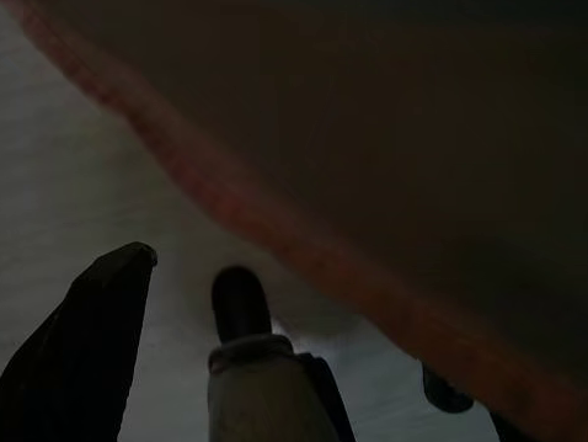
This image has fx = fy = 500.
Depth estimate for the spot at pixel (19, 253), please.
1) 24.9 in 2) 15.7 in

1)

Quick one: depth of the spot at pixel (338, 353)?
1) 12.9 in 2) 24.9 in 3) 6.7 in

2)

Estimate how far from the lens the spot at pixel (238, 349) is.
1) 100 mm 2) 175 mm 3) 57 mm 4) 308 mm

4)

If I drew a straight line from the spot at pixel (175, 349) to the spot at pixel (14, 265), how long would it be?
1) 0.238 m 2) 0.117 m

1)

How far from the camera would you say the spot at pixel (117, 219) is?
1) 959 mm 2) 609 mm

2)

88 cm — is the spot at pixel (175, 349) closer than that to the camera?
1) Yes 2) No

1)

